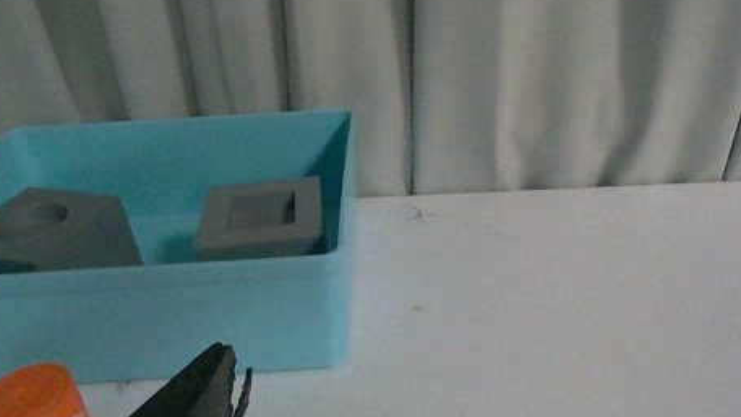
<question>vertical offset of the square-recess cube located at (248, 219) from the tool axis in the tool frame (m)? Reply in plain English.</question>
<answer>For the arm to point straight at the square-recess cube located at (248, 219), its up/down shift in gripper coordinates is 0.182 m down.</answer>
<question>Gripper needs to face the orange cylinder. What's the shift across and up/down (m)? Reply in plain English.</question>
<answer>Aiming the tool tip at the orange cylinder without moving forward requires 0.203 m left and 0.185 m down.</answer>
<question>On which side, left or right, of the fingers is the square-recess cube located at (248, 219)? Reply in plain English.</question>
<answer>Relative to the gripper, the square-recess cube located at (248, 219) is on the left.</answer>
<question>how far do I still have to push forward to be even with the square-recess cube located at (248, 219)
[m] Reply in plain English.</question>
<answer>The gripper's remaining advance to be level with the square-recess cube located at (248, 219) is 0.336 m.</answer>
